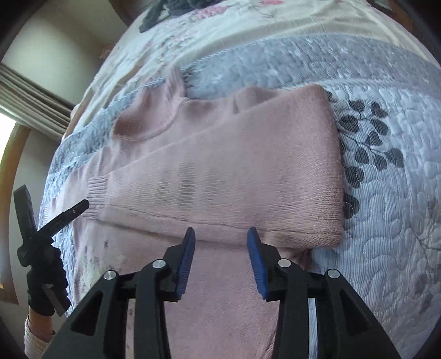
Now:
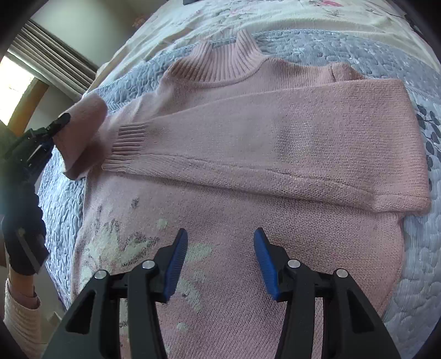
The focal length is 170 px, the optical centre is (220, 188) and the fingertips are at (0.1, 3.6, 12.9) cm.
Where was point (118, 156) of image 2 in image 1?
[91, 206]
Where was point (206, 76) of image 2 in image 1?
[142, 127]
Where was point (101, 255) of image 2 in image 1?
[91, 283]
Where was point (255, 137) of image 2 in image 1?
[167, 189]
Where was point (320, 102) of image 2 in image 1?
[218, 144]
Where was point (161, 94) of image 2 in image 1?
[114, 148]
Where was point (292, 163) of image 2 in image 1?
[190, 211]
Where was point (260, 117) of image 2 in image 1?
[172, 169]
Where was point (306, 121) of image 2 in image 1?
[204, 167]
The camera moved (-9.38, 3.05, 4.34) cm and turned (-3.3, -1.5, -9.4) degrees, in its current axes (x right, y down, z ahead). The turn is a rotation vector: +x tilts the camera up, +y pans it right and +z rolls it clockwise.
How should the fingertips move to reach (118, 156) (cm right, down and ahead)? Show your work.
In image 1: (91, 206)
Lens distortion: too large to triangulate
Depth by eye ≈ 24.3 cm
Right of the camera ≈ -17.0 cm
Down from the camera ≈ -5.3 cm
From the fingertips = (right, down, depth) − fingertips = (-17.0, -5.3, 24.3) − (0.1, 3.6, 12.9) = (-17.1, -8.9, 11.4) cm
Between the fingers? no
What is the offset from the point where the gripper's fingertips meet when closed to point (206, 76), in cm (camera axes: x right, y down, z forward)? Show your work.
In image 1: (142, 127)
Lens distortion: too large to triangulate
Depth by eye ≈ 22.5 cm
Right of the camera ≈ -2.2 cm
Down from the camera ≈ -17.7 cm
From the fingertips = (right, down, depth) − fingertips = (-2.2, -17.7, 22.5) − (0.1, 3.6, 12.9) = (-2.3, -21.3, 9.6) cm
Between the fingers? no
